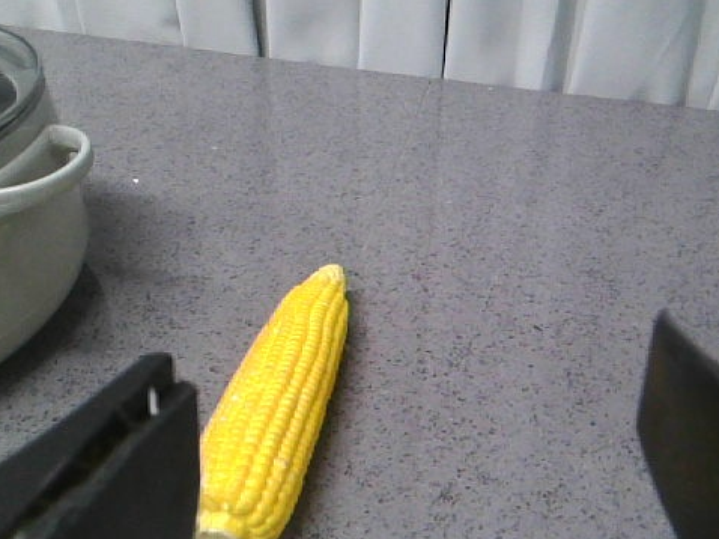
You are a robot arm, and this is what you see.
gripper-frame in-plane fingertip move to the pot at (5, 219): 19.5 centimeters to the left, 6.5 centimeters down
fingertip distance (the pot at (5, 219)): 31.1 centimeters
